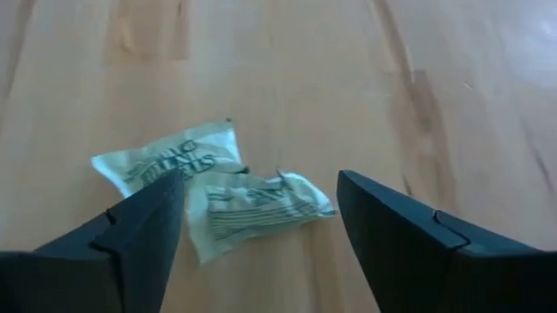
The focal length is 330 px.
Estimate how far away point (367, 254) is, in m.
0.089
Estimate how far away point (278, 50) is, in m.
0.157
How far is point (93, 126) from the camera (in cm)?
14.6
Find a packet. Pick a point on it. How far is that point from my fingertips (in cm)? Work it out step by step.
Where the fingertips would meet: pixel (268, 190), depth ≈ 10.9 cm
Packet: pixel (198, 150), depth ≈ 13.0 cm
Ahead = object depth - fingertip depth = 13.0 - 10.9 = 2.1 cm
Right of the fingertips ≈ -2.6 cm
Down from the fingertips ≈ -1.2 cm
Total distance = √(ahead² + right² + down²) = √(2.1² + (-2.6)² + (-1.2)²) = 3.6 cm
